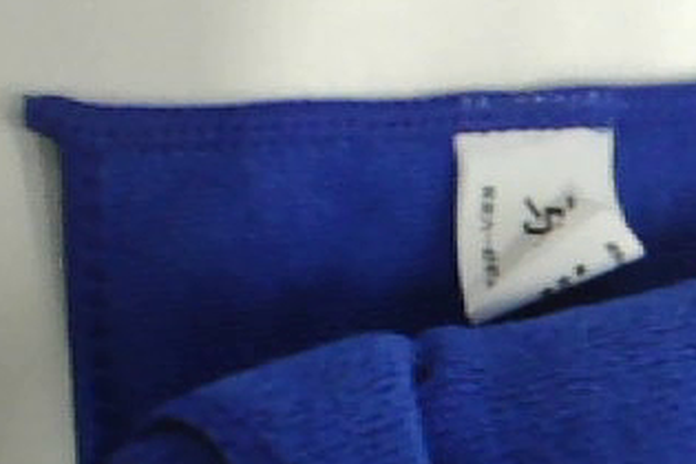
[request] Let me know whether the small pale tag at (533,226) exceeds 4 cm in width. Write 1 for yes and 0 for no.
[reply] 0
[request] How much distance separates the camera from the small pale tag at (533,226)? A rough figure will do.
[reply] 16 cm
